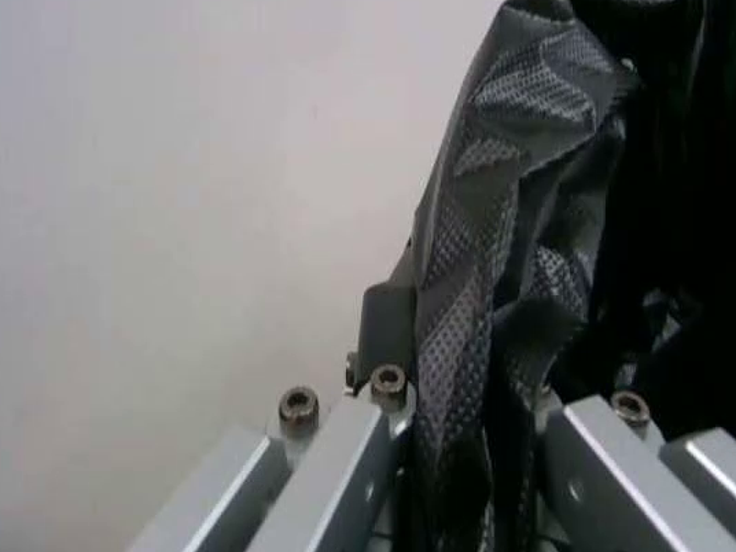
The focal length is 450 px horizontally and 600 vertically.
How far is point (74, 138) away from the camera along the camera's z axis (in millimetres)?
375

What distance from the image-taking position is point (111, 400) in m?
0.421

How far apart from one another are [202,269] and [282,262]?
0.230 ft

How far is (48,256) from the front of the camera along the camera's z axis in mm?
392

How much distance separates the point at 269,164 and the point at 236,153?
0.028 meters

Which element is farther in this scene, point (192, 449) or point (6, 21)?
point (192, 449)

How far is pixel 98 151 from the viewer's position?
0.379 metres

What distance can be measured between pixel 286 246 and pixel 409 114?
14.3cm

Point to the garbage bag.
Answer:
[507,301]

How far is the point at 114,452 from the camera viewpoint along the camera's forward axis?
43.1 centimetres

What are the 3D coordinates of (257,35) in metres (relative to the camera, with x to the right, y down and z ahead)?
(-0.091, -0.150, 0.374)

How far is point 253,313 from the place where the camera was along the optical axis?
41.9 centimetres

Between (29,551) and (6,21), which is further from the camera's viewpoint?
(29,551)

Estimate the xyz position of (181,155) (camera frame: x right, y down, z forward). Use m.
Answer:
(-0.157, -0.077, 0.386)

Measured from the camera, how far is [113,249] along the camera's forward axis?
39.6 centimetres

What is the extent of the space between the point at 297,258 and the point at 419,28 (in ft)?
0.616

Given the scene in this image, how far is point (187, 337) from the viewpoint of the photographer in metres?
0.417
